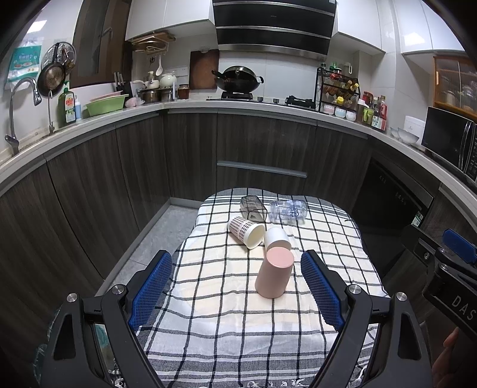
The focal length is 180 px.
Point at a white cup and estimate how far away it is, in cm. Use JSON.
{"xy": [275, 236], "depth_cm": 45.8}
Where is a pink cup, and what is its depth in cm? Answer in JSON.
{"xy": [277, 264], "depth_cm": 32.6}
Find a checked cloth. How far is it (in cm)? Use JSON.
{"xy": [211, 332], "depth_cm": 29.3}
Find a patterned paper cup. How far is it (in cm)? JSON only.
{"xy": [249, 232], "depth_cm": 46.7}
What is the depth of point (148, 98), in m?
1.30
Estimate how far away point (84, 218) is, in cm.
57.8
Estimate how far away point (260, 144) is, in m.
1.07
